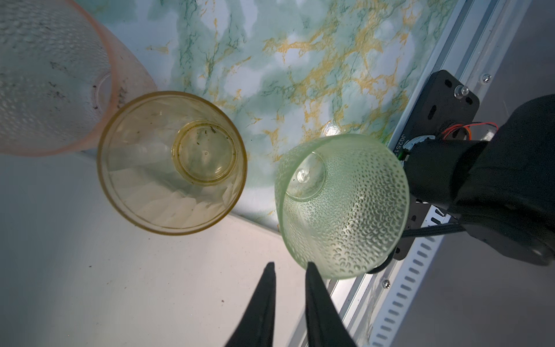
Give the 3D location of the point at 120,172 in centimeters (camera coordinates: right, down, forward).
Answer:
(-9.4, 0.6, 10.8)

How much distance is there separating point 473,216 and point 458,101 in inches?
6.07

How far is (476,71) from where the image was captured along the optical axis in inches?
8.94

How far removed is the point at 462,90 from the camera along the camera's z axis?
0.691 feet

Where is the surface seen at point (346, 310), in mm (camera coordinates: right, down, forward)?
(67, 165, 229)

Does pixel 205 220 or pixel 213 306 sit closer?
pixel 205 220

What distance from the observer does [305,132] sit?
196mm

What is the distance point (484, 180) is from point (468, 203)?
0.02 metres

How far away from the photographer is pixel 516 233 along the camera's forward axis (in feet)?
0.33

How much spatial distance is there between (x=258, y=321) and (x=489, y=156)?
0.16 m

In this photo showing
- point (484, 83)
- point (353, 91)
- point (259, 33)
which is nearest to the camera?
point (259, 33)

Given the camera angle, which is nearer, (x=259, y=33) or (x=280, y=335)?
(x=259, y=33)

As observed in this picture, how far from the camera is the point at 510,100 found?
0.24 meters

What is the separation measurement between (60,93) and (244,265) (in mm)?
203

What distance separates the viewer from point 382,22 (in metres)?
0.20

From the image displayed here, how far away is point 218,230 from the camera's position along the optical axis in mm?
186

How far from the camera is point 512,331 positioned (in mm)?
291
